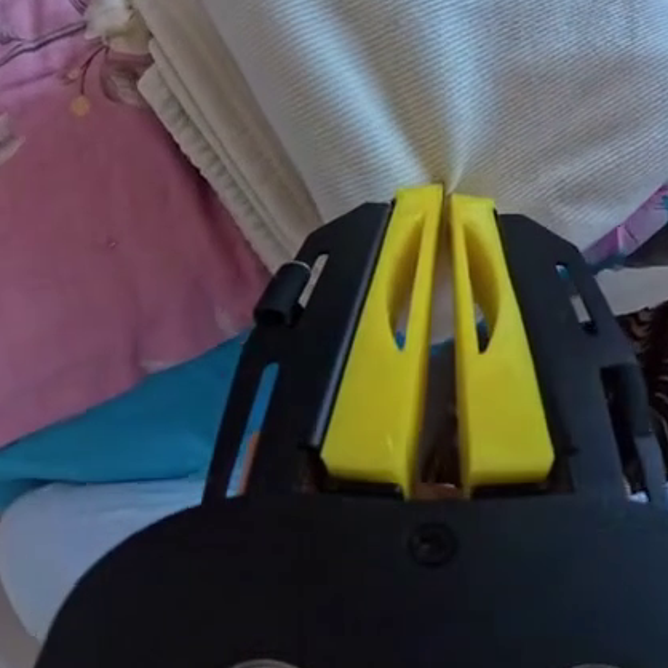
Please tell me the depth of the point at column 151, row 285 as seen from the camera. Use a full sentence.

The z-distance from the camera to the point at column 151, row 285 is 0.255 metres.

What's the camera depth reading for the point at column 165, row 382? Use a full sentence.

The z-distance from the camera to the point at column 165, row 382 is 0.280 metres.

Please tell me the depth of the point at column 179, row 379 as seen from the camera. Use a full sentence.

Looking through the camera, the point at column 179, row 379 is about 0.281 metres away.

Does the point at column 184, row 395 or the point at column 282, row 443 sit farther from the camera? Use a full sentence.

Of the point at column 184, row 395 and the point at column 282, row 443, the more remote from the camera is the point at column 184, row 395.

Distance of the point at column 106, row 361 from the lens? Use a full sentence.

From the look of it, the point at column 106, row 361 is 0.263 metres from the camera.

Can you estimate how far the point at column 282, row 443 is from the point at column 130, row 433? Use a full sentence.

The straight-line distance between the point at column 130, row 433 and the point at column 282, row 443 is 0.254 metres.

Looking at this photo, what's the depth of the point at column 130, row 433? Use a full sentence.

From the lens, the point at column 130, row 433 is about 0.290 metres away.

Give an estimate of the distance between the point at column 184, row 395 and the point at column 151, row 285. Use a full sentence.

A straight line from the point at column 184, row 395 to the point at column 151, row 285 would be 0.073 metres long.

